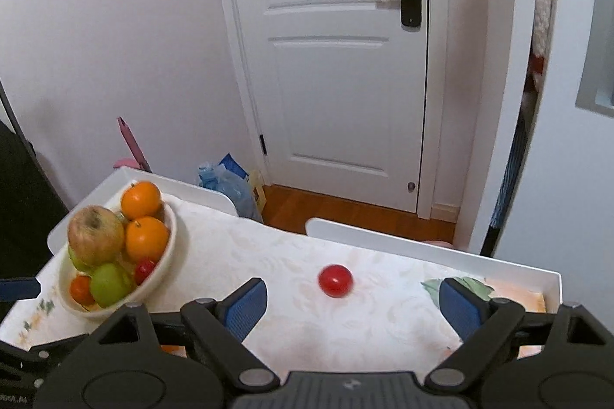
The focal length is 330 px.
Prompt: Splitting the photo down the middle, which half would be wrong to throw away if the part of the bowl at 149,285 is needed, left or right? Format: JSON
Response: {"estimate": "left"}

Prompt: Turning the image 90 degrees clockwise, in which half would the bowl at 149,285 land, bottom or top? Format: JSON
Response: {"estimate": "top"}

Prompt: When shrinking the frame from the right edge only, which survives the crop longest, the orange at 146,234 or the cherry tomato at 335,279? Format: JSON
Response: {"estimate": "the orange"}

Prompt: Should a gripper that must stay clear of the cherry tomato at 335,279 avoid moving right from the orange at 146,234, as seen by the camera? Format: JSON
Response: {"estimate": "yes"}

